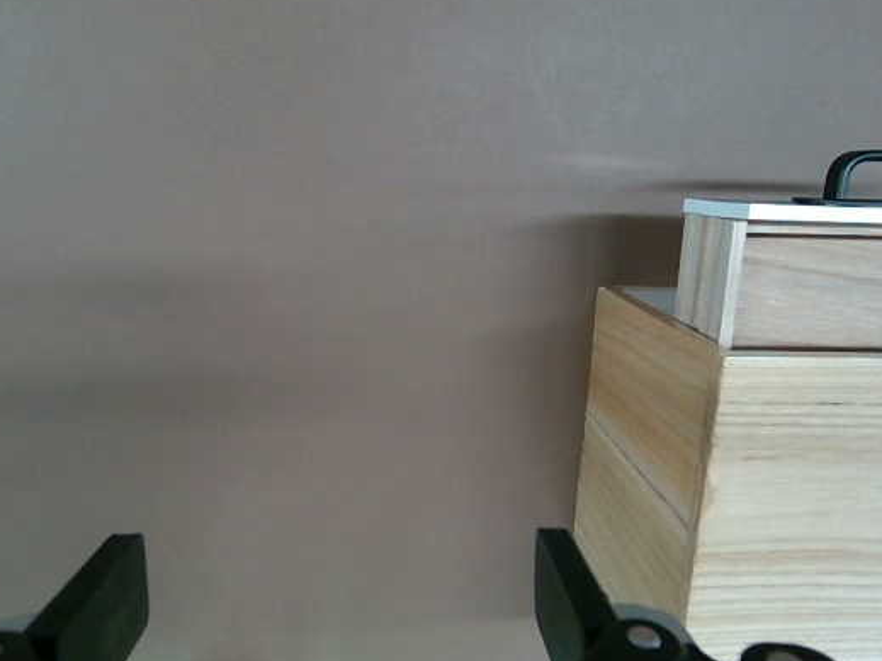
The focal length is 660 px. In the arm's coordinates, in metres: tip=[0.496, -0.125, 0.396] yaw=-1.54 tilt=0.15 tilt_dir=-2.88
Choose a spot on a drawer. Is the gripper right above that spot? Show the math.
Drawer: pixel (814, 286)
Going straight down, the gripper lands at: (357, 258)
Gap right in the picture: about 0.317 m
Gap up in the picture: about -0.005 m
Picture right, in the arm's axes = (cos(yaw), sin(yaw)) = (cos(-1.54), sin(-1.54)) = (0.031, -1.000)
Picture up, in the arm's axes = (-sin(yaw), cos(yaw)) = (1.000, 0.031)
Move = gap right * picture right + gap up * picture up = 0.317 * (0.031, -1.000) + (-0.005) * (1.000, 0.031) = (0.005, -0.317) m
Target = tip + move = (0.496, -0.125) + (0.005, -0.317) = (0.501, -0.442) m
Length of the move = sqrt(0.005^2 + (-0.317)^2) = 0.317 m
Lined up (within 0.02 m)? 0.317 >= 0.02, so no
